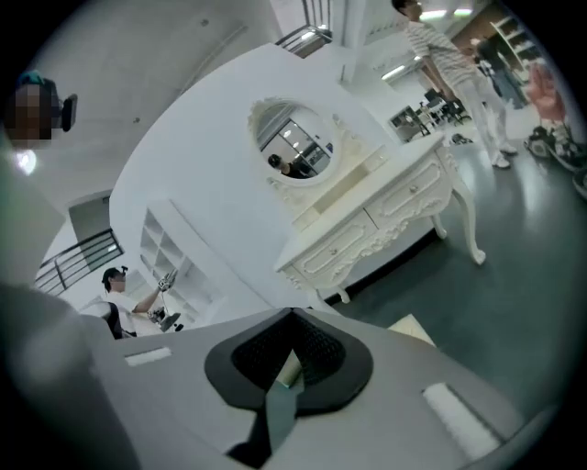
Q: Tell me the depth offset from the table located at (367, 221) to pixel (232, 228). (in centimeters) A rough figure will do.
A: 57 centimeters
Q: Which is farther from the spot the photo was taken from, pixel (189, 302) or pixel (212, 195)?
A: Pixel (189, 302)
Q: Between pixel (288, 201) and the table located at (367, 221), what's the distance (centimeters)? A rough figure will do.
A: 55 centimeters
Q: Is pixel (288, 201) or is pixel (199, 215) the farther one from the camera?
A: Pixel (199, 215)
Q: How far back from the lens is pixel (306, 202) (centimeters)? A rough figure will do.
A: 90 centimeters
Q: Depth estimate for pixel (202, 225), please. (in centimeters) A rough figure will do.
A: 114 centimeters
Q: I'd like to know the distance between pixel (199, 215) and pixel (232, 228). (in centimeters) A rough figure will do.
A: 37 centimeters
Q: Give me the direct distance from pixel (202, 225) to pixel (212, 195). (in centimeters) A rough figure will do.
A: 31 centimeters
